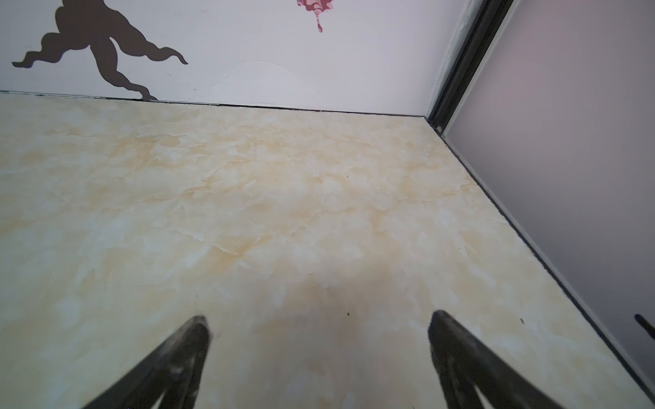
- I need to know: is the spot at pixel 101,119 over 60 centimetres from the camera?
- no
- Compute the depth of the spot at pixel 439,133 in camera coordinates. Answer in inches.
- approx. 19.4 inches
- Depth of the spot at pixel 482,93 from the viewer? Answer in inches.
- approx. 16.0 inches
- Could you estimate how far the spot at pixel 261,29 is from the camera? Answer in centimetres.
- approx. 37.9 centimetres
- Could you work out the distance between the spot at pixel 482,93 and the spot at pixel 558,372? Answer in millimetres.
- approx. 389 millimetres
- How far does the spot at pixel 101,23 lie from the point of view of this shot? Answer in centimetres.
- approx. 34.9 centimetres
